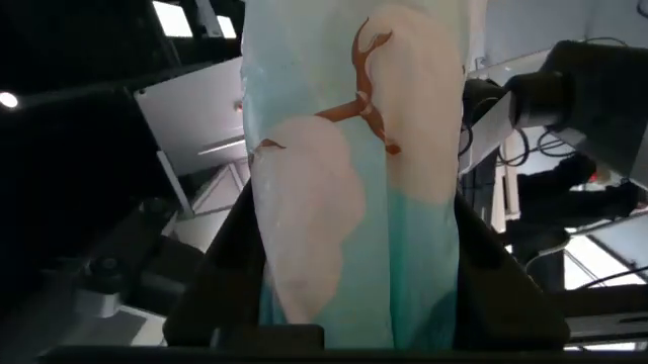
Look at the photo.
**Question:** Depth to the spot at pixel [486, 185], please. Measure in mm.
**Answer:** approximately 609 millimeters

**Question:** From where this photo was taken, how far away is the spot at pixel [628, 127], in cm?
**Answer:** approximately 43.3 centimeters

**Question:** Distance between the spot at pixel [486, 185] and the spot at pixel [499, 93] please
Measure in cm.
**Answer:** approximately 17.6 centimeters

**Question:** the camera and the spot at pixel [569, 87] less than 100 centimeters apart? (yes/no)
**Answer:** yes

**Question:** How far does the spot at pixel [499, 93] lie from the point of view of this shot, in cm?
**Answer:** approximately 51.0 centimeters

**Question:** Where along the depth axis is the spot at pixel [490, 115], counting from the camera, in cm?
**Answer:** approximately 50.8 centimeters

